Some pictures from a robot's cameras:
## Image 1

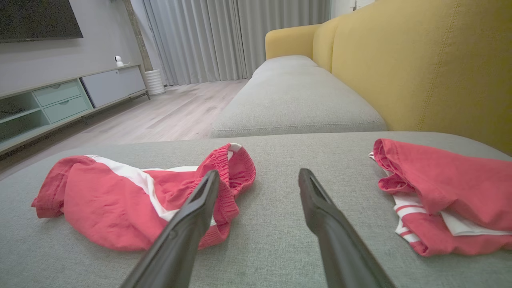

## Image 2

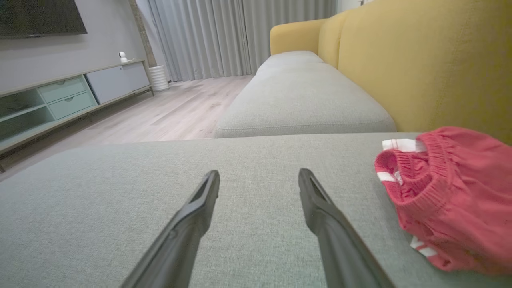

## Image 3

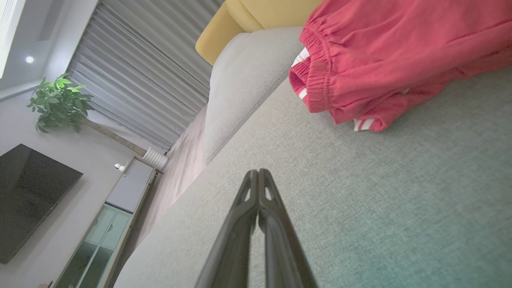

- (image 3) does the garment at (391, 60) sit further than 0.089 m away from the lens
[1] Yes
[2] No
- [1]
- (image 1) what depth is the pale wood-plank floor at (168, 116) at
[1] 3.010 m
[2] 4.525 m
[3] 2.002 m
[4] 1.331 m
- [3]
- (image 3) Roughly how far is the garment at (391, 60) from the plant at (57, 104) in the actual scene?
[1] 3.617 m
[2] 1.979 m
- [1]
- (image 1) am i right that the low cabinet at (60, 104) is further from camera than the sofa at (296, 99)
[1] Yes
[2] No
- [1]
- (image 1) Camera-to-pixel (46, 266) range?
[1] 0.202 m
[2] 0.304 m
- [1]
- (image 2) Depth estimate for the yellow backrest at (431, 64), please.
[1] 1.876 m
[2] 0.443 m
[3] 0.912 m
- [2]
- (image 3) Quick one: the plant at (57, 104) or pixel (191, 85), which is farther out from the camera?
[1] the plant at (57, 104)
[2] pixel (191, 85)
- [2]
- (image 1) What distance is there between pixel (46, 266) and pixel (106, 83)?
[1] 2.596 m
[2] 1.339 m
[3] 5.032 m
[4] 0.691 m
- [1]
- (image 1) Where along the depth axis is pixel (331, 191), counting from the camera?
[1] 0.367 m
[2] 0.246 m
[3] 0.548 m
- [2]
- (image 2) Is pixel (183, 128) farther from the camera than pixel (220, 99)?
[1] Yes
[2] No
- [2]
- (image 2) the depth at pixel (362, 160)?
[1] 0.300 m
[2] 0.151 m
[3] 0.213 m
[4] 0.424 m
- [1]
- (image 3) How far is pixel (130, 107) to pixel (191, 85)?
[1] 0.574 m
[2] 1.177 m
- [2]
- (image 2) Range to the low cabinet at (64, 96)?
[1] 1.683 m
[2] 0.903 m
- [1]
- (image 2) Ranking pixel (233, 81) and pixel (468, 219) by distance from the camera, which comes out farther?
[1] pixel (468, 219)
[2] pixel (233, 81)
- [2]
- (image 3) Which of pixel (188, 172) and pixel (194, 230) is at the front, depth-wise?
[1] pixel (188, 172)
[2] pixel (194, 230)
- [2]
